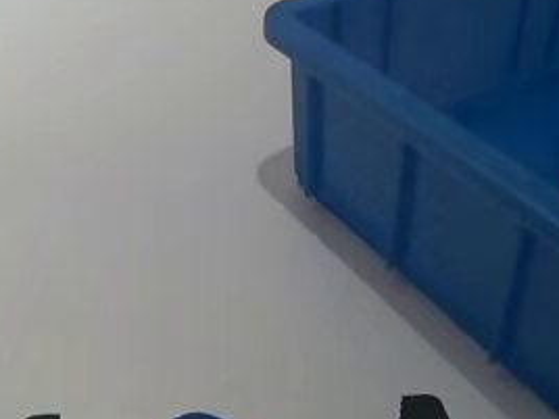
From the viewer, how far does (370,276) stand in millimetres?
276

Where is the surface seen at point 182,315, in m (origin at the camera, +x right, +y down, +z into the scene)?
(-0.031, 0.033, 0.258)

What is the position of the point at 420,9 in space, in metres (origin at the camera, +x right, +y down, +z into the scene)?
(0.052, -0.075, 0.314)

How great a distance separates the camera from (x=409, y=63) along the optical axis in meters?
0.326

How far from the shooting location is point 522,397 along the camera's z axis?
245 millimetres

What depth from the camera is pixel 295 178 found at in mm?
305

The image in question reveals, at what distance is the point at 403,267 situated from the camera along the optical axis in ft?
0.903

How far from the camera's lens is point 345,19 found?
0.291m

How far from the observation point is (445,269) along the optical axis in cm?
25.6

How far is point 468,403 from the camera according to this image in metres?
0.241

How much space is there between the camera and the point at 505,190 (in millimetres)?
211

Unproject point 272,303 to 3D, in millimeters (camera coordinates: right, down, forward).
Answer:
(-3, 30, 263)
